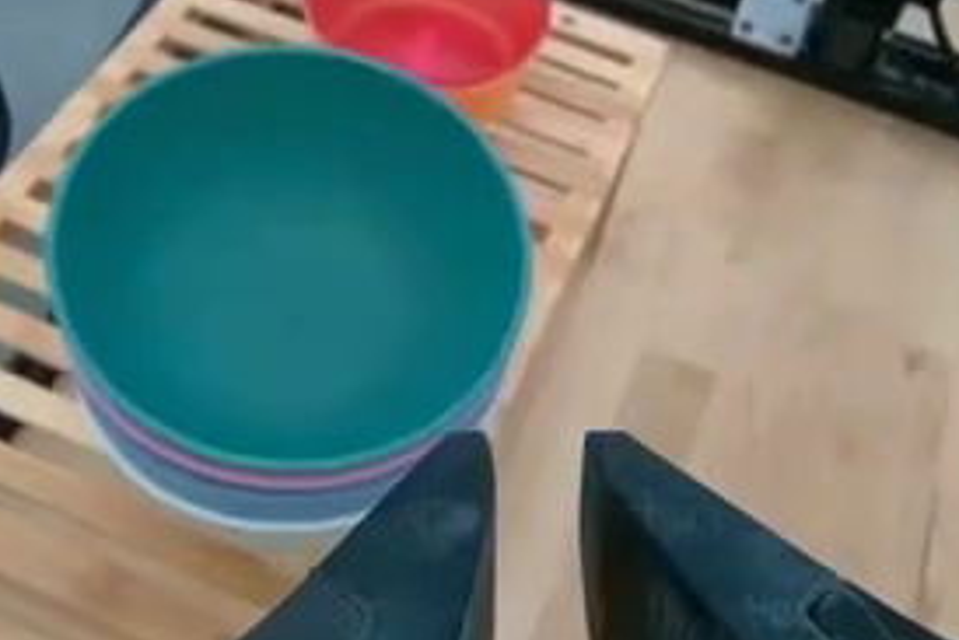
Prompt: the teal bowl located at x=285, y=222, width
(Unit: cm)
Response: Approx. 14.9 centimeters

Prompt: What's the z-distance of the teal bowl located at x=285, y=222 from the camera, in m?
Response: Approx. 0.408 meters

